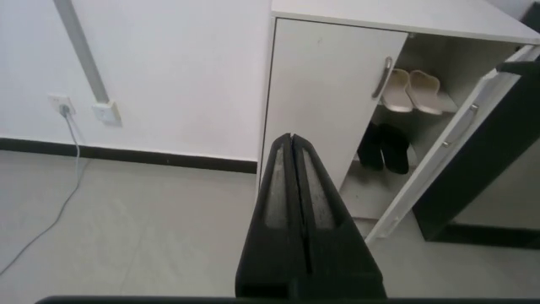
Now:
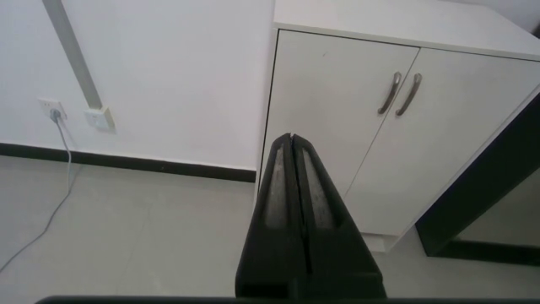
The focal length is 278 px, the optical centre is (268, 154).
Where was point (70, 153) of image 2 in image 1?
[79, 147]
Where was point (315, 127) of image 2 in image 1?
[313, 112]
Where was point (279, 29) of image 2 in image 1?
[277, 18]
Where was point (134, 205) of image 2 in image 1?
[141, 196]
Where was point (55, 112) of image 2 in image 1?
[64, 107]
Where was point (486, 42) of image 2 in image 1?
[471, 27]
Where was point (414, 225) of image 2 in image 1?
[411, 209]
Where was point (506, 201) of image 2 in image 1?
[499, 183]
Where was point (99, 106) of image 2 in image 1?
[107, 100]
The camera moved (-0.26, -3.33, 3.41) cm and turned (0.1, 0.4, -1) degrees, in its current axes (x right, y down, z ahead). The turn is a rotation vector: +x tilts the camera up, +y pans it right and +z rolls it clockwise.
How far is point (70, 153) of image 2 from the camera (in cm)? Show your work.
Same point in image 1: (79, 147)
Lens distortion: small
With the camera's turn undone = (79, 147) rotated by (-0.1, -0.4, 1) degrees = (76, 144)
Disparity in y = 144 − 153 = -9 px, too small to triangulate
Depth ≈ 106.0 cm
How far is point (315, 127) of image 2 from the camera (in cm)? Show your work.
Same point in image 1: (313, 112)
Lens distortion: small
With the camera's turn undone = (313, 112) rotated by (-0.1, -0.4, 1) degrees = (312, 113)
Disparity in y = 113 − 127 = -14 px
Pixels from centre = 113 − 154 = -41 px
Depth = (focal length × move down − pixels from centre × move ahead) ÷ disparity = (278 × (-3.33) − (-41) × 3.41) ÷ (-14) = (-925.74 − (-139.81)) ÷ (-14) = -785.93 ÷ (-14) = 56.1 cm
